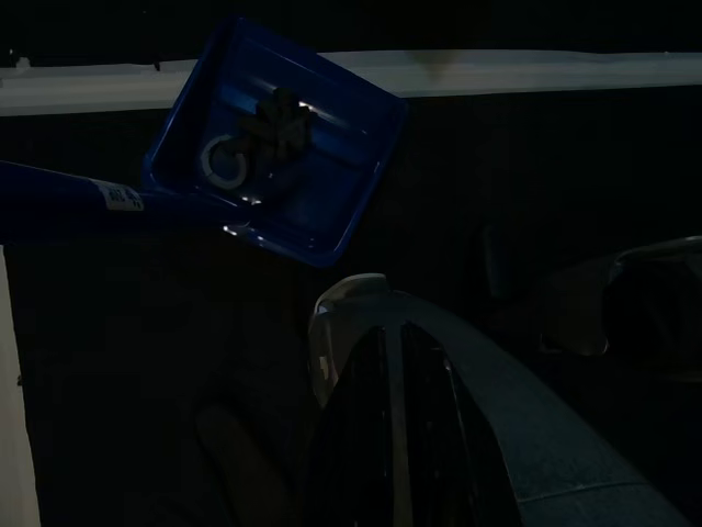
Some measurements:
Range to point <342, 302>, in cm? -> about 27.8 centimetres
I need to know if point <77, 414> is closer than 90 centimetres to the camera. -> yes
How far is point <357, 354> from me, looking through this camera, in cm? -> about 9.5 centimetres
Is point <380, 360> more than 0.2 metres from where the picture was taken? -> no
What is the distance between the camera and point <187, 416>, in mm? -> about 531 millimetres
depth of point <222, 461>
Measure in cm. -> about 53.1 centimetres
